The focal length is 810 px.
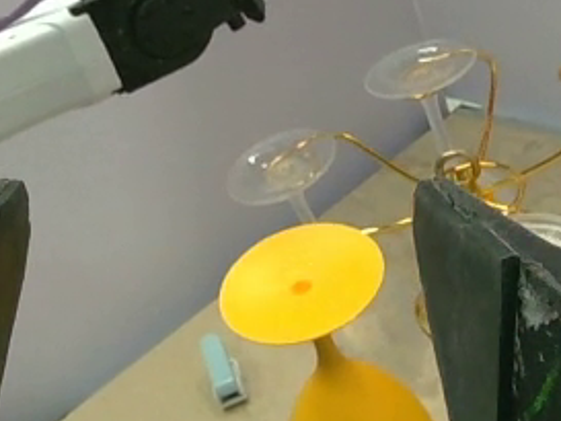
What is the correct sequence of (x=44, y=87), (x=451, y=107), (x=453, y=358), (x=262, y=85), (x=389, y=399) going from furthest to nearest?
(x=451, y=107), (x=262, y=85), (x=44, y=87), (x=389, y=399), (x=453, y=358)

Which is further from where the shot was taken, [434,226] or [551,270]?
[434,226]

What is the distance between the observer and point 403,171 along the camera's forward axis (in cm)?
102.7

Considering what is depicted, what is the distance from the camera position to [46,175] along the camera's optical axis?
0.85 meters

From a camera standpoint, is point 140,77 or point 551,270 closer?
point 551,270

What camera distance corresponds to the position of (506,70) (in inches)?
40.61

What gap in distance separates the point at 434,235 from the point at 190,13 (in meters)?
0.32

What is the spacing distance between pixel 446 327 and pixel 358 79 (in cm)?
94.5

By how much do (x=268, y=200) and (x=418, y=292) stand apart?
1.436 feet

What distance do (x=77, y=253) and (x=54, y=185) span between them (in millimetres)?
85

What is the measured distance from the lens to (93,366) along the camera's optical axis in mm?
945

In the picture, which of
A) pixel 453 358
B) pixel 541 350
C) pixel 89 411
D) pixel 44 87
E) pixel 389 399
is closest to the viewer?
pixel 541 350

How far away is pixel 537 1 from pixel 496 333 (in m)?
0.89

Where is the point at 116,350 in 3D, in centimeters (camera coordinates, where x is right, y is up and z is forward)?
(-19.3, -16.1, 95.7)

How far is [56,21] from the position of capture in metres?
0.41

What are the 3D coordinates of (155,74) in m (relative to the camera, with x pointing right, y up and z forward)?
(-0.070, 0.075, 0.440)

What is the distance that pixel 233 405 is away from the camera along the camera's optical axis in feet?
2.66

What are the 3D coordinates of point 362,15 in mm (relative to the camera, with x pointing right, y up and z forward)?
(106, 253, 1033)

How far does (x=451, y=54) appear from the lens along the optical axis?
48.4cm

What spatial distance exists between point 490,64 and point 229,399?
0.50m

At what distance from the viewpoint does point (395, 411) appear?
391mm

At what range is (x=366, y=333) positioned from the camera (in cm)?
82.7
